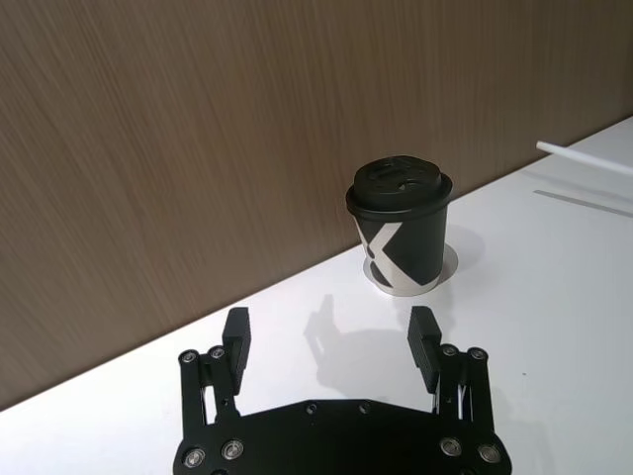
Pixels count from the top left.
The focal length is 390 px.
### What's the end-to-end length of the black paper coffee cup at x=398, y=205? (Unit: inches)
about 4.9 in

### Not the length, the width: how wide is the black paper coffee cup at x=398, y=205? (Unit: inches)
about 2.9 in

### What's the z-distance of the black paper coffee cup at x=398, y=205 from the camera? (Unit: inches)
about 11.7 in

